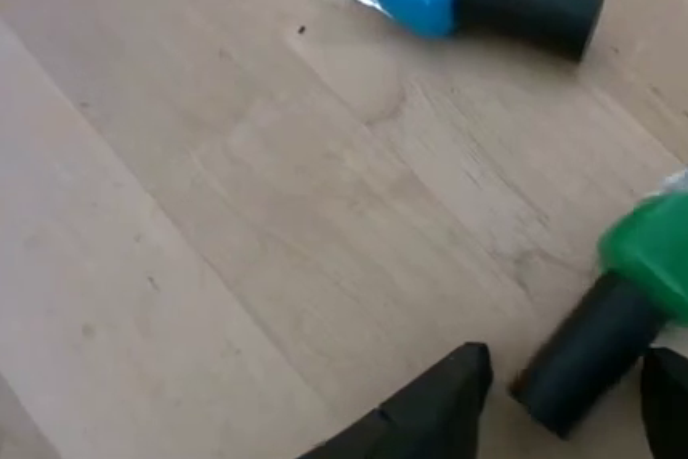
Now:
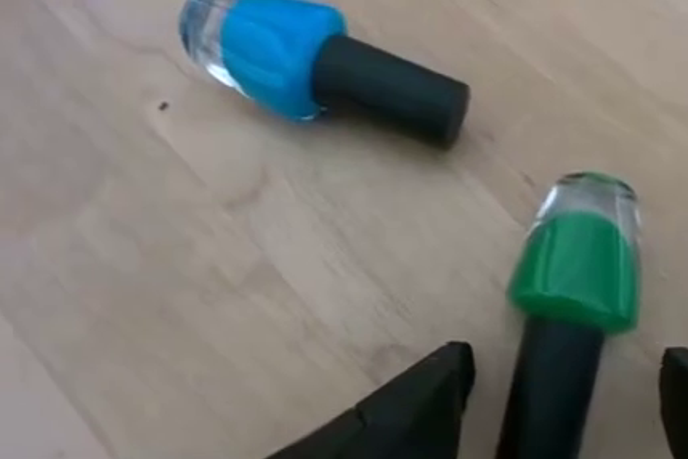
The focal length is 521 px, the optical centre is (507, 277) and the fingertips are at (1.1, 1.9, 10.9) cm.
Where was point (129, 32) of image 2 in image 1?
out of view
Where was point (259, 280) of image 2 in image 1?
[403, 189]
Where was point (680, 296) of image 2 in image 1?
out of view
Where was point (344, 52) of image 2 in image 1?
out of view
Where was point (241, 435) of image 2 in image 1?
[393, 333]
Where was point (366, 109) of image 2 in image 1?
[500, 23]
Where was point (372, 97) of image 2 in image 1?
[512, 6]
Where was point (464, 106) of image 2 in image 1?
[598, 15]
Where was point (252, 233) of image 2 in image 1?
[393, 146]
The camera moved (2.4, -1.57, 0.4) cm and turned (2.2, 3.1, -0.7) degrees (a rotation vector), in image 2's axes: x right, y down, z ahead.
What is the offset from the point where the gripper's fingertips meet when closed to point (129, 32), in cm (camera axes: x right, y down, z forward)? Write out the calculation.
Match in image 1: out of view, so can't triangulate
Depth ≈ 12.1 cm
Right of the camera ≈ -8.9 cm
Down from the camera ≈ -5.8 cm
Offset = (right, down, depth) − fingertips = (-8.9, -5.8, 12.1) − (1.1, 1.9, 10.9) = (-10.0, -7.7, 1.2) cm
Would closing now pinch that exact spot? no
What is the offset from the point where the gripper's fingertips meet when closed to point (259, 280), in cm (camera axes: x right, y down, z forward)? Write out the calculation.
Match in image 1: (403, 189)
Lens distortion: small
With the camera's turn undone = (403, 189) rotated by (-2.2, -3.1, 0.7) degrees = (375, 207)
Parallax in x = 375 − 259 = 116 px
Pixels from centre = 375 − 507 = -132 px
Depth = (focal length × move right − pixels from centre × move ahead) / parallax = (521 × 2.4 − (-132) × 0.4) / 116 = (1250.4 − (-52.8)) / 116 = 1303.2 / 116 = 11.2 cm
Right of the camera = (x − centre x) × depth / focal length = (259 − 507) × 11.2 / 521 = -5.3 cm
Down from the camera = (y − centre y) × depth / focal length = (280 − 277) × 11.2 / 521 = 0.1 cm
Offset = (right, down, depth) − fingertips = (-5.3, 0.1, 11.2) − (1.1, 1.9, 10.9) = (-6.4, -1.8, 0.3) cm
Would closing now pinch that exact spot? no
